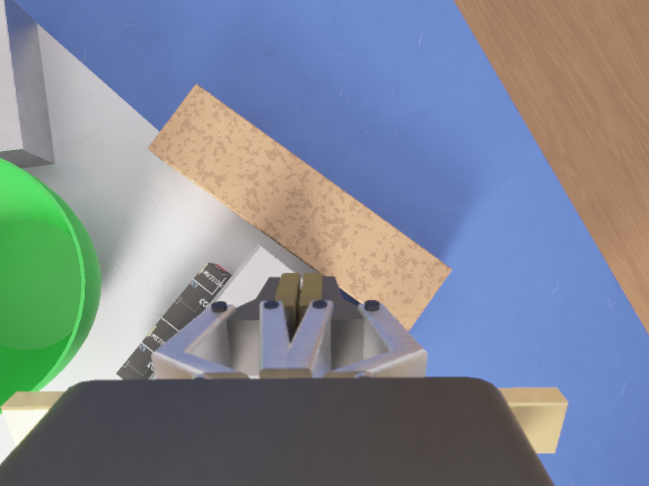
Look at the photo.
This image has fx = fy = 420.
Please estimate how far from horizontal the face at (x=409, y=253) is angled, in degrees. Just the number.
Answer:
0
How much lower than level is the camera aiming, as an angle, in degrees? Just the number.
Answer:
85
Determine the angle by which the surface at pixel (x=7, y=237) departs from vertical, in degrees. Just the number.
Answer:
90
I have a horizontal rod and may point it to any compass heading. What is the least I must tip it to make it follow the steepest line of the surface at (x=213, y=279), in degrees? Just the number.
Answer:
1
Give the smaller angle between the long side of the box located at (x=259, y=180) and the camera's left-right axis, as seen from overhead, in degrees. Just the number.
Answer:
36
